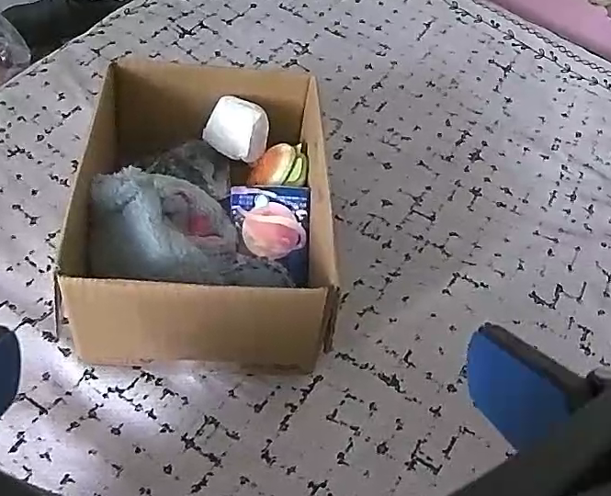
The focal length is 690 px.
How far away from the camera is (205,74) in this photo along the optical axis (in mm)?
476

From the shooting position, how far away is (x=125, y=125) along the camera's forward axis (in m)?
0.50

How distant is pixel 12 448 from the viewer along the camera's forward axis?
36.7 cm

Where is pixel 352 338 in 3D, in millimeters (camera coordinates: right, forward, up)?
(31, 452, -60)

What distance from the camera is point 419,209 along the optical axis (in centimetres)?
54.5

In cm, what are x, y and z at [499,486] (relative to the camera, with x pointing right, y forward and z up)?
(2.2, 7.2, -2.7)

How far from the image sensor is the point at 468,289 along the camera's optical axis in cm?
48.9

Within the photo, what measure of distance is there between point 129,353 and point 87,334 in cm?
3.1

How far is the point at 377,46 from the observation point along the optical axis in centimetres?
67.2

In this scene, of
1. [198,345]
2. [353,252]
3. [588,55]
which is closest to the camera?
[198,345]

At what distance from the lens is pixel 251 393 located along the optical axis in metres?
0.42

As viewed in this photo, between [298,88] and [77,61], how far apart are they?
0.22 m

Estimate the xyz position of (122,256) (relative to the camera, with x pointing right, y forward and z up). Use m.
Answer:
(-0.107, 0.394, -0.006)

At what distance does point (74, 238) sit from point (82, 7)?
1.05 metres

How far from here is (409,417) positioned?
0.43 m

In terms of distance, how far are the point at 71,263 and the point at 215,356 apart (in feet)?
0.33

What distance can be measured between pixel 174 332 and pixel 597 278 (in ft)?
1.12

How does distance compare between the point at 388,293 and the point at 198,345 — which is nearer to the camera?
the point at 198,345

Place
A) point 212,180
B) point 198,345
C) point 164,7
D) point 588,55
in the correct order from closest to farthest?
point 198,345
point 212,180
point 164,7
point 588,55

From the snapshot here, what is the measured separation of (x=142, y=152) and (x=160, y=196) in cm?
12.6

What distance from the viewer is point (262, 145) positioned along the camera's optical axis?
0.48 m

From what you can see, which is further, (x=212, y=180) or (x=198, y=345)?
(x=212, y=180)

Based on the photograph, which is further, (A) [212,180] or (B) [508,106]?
(B) [508,106]
